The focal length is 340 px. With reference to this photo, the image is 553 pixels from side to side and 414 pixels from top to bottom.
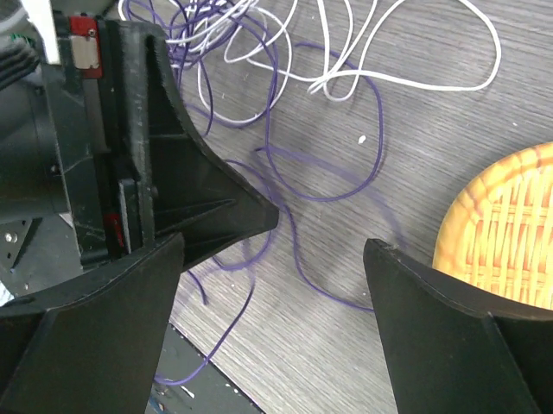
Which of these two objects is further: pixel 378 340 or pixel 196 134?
pixel 378 340

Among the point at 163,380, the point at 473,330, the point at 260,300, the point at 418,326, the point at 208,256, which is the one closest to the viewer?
the point at 473,330

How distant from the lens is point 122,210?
12.6cm

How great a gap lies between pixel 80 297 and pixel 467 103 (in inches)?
8.14

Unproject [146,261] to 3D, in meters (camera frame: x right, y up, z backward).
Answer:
(-0.044, -0.018, -0.112)

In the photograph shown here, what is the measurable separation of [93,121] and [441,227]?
0.164 metres

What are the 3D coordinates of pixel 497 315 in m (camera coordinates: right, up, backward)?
(0.043, -0.021, -0.065)

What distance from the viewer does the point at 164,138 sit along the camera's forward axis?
0.129m

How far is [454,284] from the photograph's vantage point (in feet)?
0.303

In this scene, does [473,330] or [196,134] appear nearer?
[473,330]

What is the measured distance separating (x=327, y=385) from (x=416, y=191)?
0.432 feet

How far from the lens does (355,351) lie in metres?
0.205

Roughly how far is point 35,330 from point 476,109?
216 millimetres

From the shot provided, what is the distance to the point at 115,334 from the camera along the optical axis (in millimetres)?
91

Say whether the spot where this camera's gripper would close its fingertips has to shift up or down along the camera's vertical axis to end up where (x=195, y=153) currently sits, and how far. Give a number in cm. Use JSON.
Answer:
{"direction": "up", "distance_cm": 4.0}

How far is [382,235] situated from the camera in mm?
204

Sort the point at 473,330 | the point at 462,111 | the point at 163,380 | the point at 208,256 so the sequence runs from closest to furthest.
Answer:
the point at 473,330, the point at 208,256, the point at 462,111, the point at 163,380

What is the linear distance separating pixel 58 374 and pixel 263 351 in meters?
0.178

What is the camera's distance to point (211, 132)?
262mm

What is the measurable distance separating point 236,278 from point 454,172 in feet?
0.515

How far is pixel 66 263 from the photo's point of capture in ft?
1.032

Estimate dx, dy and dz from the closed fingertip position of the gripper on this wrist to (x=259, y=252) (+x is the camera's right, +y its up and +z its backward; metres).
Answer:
(-0.010, -0.014, -0.088)

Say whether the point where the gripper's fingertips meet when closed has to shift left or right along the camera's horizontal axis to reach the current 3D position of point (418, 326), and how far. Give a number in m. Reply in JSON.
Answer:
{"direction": "right", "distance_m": 0.042}

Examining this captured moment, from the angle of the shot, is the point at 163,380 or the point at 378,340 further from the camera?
the point at 163,380

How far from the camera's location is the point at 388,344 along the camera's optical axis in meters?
0.119

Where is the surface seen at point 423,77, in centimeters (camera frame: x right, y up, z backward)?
(8.8, 7.8, -20.2)

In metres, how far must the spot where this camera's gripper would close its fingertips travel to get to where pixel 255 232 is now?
0.038
